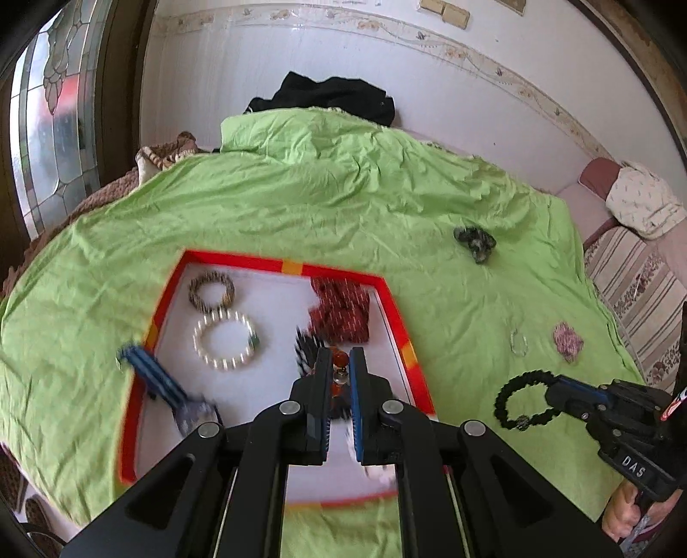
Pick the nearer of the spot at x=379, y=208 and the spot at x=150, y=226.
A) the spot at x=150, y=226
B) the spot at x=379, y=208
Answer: A) the spot at x=150, y=226
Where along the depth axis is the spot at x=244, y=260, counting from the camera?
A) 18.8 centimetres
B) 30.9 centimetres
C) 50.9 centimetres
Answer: B) 30.9 centimetres
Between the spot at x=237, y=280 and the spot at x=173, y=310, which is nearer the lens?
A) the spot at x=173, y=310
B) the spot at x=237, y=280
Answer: A) the spot at x=173, y=310
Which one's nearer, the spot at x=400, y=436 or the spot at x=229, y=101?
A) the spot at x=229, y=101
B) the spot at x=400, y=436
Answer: B) the spot at x=400, y=436
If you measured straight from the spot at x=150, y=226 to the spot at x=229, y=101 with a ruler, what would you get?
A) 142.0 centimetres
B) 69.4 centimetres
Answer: B) 69.4 centimetres
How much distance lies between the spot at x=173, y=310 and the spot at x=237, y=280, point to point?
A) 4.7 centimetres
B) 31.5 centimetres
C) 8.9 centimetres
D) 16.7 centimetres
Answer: C) 8.9 centimetres
